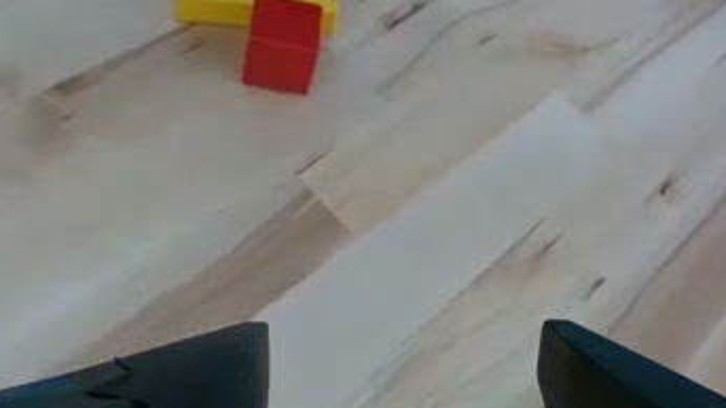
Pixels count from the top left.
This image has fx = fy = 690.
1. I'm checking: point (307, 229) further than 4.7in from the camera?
Yes
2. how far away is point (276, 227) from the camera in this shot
10.9in
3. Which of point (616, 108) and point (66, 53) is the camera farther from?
Point (616, 108)
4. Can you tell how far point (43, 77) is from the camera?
11.2in
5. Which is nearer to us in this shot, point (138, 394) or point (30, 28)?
Point (138, 394)
